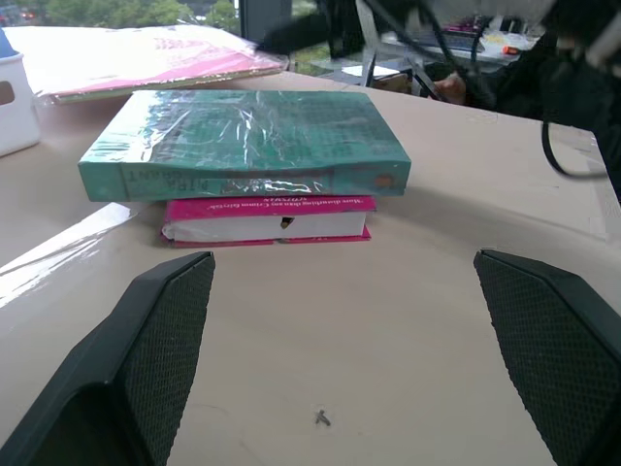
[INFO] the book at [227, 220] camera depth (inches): 10.9
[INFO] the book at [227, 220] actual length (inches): 5.8
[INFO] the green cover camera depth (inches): 11.4
